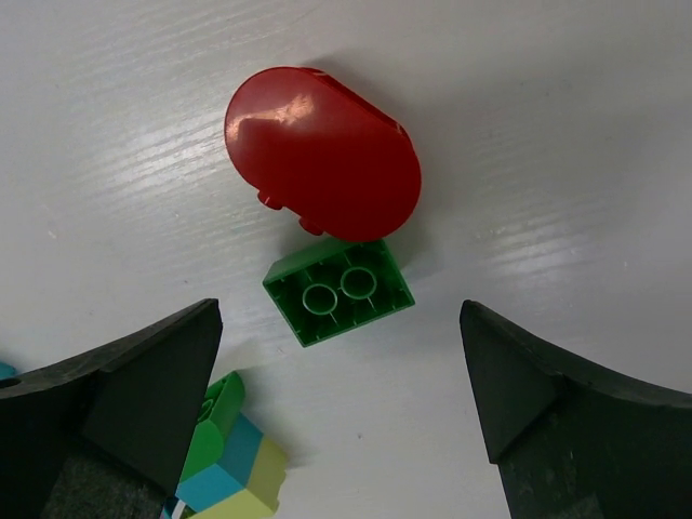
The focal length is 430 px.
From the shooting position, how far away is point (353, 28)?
141 mm

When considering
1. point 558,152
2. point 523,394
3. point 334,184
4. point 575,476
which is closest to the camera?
point 575,476

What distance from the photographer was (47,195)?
17.1 centimetres

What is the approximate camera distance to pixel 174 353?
11.2 cm

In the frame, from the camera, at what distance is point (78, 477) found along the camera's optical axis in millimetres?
74

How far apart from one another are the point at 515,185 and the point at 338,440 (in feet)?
0.487

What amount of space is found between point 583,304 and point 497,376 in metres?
0.088

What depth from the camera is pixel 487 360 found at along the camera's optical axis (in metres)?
0.120

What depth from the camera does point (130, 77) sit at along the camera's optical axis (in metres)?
0.151

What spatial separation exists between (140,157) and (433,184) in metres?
0.113

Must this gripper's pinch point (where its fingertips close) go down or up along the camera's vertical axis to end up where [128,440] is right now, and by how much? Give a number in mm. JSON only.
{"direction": "down", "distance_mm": 20}

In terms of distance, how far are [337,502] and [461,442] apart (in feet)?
0.259

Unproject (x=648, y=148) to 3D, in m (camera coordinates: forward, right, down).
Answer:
(0.150, 0.105, -0.039)

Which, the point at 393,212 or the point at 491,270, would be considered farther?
the point at 491,270

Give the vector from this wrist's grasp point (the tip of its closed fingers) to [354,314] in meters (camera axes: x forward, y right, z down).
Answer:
(0.012, 0.005, 0.003)

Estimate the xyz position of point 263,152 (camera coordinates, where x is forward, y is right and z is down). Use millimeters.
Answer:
(126, -27, -31)

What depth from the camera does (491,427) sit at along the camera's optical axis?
0.115 m

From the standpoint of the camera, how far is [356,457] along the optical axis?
21.7 cm

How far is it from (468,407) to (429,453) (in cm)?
3.5

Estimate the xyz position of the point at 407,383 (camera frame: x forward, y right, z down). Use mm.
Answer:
(197, 24, 59)

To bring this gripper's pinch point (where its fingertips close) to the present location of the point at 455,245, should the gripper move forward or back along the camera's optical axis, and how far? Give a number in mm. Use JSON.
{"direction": "forward", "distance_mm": 20}

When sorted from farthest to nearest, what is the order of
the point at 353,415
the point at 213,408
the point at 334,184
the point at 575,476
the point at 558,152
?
the point at 353,415 > the point at 213,408 > the point at 558,152 > the point at 334,184 > the point at 575,476

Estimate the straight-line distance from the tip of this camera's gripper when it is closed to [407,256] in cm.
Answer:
4.0

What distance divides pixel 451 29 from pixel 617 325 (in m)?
0.137

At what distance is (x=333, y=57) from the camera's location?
145 mm

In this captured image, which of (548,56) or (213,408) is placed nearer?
(548,56)

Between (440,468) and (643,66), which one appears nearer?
(643,66)
